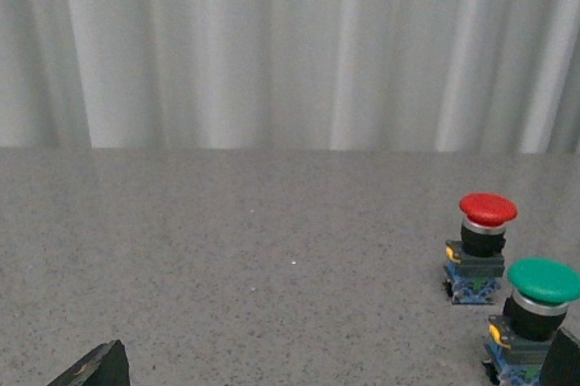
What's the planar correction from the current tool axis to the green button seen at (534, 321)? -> 12.8 centimetres to the right, 10.2 centimetres down
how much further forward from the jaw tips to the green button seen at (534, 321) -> roughly 13.8 centimetres
